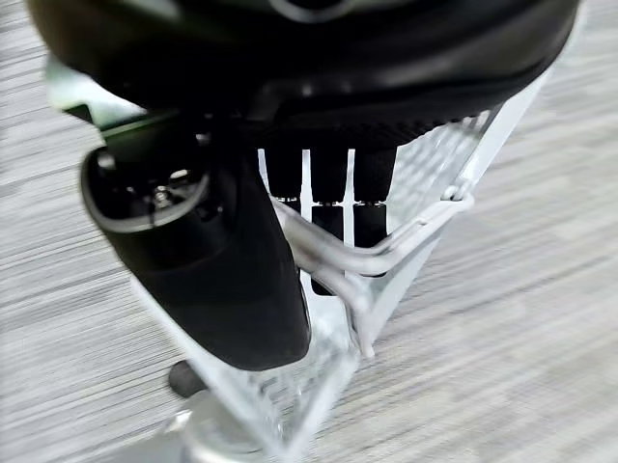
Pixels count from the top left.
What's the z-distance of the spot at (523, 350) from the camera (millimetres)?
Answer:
579
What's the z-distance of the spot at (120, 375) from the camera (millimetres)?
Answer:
564
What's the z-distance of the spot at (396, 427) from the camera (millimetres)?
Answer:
539
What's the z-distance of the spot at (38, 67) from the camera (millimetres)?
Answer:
836
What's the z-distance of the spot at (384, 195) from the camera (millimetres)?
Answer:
116
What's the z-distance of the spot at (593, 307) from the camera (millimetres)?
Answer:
604
